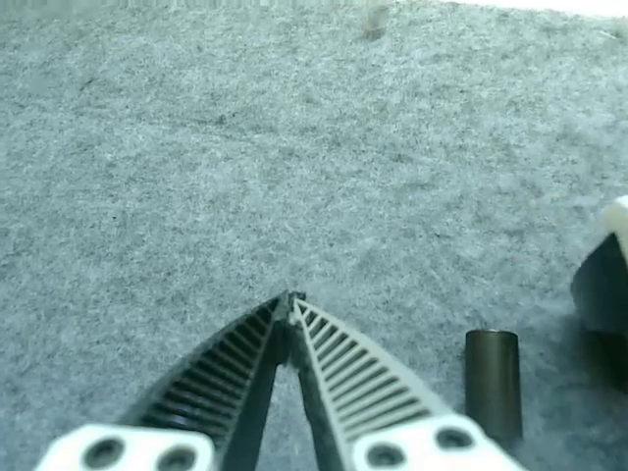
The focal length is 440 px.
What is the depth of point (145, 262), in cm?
20.0
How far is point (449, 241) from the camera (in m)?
0.18
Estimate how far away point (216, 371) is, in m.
0.09
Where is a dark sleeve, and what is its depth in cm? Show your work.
Position in the image: (493, 382)
Opposite edges: (465, 390), (520, 389)
Apparent size = √((520 − 465)² + (390 − 389)²) = 55 px
Real size ≈ 1.8 cm
Depth = focal length × real size / apparent size = 440 × 1.8 / 55 = 14.4 cm
